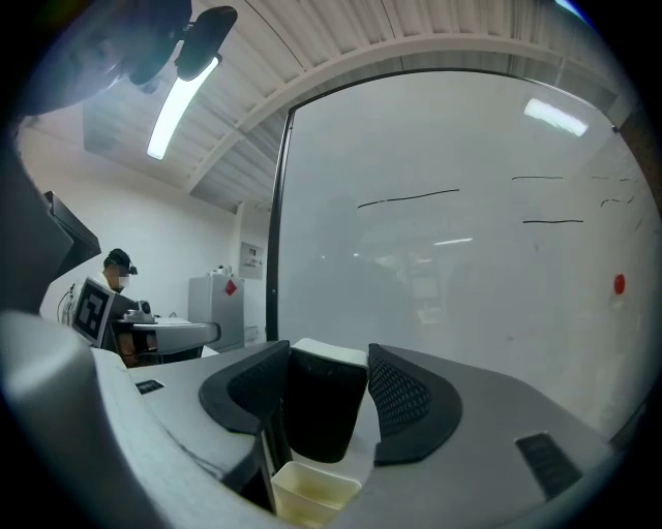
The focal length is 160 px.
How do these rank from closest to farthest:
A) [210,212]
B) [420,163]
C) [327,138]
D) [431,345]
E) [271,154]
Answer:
[431,345] → [420,163] → [327,138] → [271,154] → [210,212]

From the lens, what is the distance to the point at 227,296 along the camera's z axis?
6.464 feet

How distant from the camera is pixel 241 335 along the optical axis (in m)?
2.099

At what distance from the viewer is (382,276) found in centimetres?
18.0

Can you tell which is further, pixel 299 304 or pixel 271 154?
pixel 271 154

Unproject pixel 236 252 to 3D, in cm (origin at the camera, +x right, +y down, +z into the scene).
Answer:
(-178.1, -21.5, 272.8)

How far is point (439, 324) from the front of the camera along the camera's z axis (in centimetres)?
14.6

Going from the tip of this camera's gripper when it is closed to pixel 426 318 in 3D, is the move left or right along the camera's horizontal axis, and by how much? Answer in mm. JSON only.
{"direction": "right", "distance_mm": 115}

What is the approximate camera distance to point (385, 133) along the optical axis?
8.45 inches

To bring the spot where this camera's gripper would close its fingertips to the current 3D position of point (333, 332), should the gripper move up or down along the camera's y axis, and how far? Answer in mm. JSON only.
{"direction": "down", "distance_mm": 34}

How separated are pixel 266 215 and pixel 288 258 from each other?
3621 mm

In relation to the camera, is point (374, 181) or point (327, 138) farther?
point (327, 138)

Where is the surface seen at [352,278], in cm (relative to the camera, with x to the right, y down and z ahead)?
(2.8, 1.8, 19.4)

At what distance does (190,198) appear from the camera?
214.0 centimetres

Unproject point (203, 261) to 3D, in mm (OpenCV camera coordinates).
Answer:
(-2221, -35, 2317)

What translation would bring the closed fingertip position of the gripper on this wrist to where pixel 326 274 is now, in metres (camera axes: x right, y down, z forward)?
(0.002, -0.039, 0.102)

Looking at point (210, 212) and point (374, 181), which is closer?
point (374, 181)

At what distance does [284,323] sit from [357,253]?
0.144 metres

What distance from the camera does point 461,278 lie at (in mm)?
145

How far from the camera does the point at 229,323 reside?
1.933 meters

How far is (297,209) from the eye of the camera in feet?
0.815

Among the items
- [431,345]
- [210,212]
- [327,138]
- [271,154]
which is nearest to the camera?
[431,345]

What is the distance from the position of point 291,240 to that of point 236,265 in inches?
116.44

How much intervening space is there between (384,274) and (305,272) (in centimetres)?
10.7

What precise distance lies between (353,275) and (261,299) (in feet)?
10.666

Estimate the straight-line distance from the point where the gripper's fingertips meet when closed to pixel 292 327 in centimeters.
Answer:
12.0

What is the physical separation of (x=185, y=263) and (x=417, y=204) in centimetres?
311.9
